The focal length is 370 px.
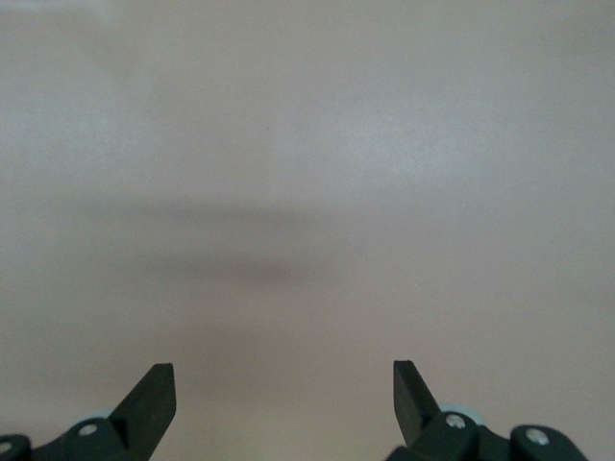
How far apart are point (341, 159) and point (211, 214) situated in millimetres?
232

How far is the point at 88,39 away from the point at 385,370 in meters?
0.73

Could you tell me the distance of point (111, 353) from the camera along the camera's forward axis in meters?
0.67

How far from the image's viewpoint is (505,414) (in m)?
0.63

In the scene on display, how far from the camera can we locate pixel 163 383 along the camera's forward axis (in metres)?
0.14

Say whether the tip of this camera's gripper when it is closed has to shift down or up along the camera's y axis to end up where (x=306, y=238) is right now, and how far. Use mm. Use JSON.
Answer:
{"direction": "up", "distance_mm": 49}

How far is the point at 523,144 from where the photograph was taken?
56.6cm

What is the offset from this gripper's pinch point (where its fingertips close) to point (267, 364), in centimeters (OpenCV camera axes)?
(-6.4, 17.4, 49.0)

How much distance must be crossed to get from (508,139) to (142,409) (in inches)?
23.92

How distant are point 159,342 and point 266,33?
552mm

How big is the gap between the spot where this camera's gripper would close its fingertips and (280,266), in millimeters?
466

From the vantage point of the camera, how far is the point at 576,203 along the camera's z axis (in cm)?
57.3

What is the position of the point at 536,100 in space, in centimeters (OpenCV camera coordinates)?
(34.2, -19.9, 55.5)

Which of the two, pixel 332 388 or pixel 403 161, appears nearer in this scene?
pixel 403 161

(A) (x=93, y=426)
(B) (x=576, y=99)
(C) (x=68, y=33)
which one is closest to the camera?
(A) (x=93, y=426)

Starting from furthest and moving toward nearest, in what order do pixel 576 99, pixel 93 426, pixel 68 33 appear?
pixel 68 33
pixel 576 99
pixel 93 426

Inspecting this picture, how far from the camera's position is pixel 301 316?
0.64m

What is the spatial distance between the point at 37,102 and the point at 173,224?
0.30m

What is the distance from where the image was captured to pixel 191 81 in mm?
591

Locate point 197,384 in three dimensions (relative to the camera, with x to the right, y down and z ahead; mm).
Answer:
(-203, 276, 668)

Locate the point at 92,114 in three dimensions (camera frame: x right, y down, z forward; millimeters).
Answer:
(-361, -195, 612)

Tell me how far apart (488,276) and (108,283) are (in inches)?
25.59

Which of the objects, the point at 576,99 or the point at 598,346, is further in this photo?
the point at 598,346

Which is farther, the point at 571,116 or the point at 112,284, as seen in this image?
the point at 112,284

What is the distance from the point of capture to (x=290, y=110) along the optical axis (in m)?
0.59

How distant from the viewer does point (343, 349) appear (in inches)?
25.13

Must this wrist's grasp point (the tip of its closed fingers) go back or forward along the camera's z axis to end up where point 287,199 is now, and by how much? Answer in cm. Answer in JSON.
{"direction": "forward", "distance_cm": 44.6}
